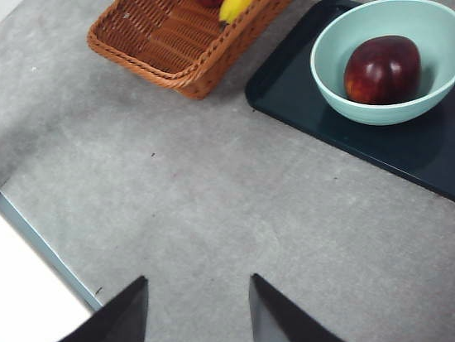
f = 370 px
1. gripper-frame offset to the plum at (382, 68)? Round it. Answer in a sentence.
Move 15 cm to the right, 6 cm up and 21 cm forward.
